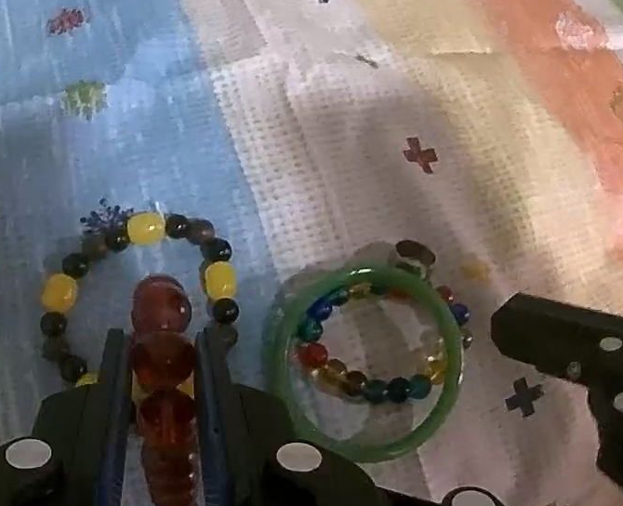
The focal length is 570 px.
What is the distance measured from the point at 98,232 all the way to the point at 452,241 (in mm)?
146

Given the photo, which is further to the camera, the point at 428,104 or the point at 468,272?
the point at 428,104

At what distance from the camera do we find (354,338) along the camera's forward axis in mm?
215

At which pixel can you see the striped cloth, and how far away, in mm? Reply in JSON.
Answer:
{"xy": [59, 43], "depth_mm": 233}

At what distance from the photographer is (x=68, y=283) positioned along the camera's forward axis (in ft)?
0.630

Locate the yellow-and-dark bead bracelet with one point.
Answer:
[147, 228]

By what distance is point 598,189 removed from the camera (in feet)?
0.952

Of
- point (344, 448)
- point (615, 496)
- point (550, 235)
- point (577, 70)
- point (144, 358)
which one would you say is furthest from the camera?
point (577, 70)

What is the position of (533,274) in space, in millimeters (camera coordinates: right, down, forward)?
(103, 11, 251)

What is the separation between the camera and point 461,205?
0.253 metres

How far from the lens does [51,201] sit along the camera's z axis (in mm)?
202

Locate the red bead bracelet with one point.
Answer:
(164, 364)

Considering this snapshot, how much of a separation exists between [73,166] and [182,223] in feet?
0.163

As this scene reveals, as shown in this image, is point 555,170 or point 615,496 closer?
point 615,496

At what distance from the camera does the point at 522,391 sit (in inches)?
8.83

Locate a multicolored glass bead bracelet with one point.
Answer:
[366, 382]

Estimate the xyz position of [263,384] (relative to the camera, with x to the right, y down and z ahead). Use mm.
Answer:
(-16, 47, 200)

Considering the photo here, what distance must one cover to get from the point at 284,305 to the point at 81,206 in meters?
0.086

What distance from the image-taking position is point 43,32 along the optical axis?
0.764 ft

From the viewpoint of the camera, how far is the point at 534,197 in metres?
0.268

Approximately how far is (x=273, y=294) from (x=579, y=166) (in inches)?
7.57
